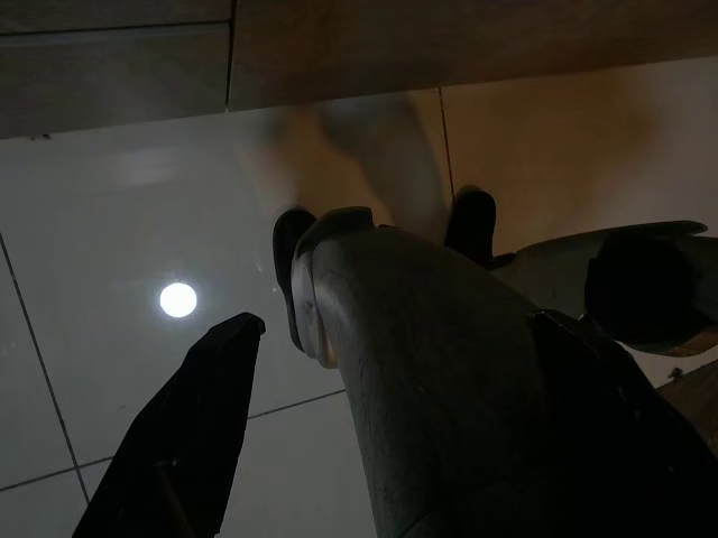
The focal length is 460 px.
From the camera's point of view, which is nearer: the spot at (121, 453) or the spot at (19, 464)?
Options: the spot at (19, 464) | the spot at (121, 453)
the spot at (121, 453)

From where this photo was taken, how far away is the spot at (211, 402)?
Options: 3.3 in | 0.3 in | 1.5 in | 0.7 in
3.3 in

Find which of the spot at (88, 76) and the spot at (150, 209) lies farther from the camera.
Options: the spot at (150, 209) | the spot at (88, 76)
the spot at (150, 209)

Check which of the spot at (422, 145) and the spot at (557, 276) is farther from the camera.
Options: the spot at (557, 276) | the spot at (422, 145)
the spot at (422, 145)

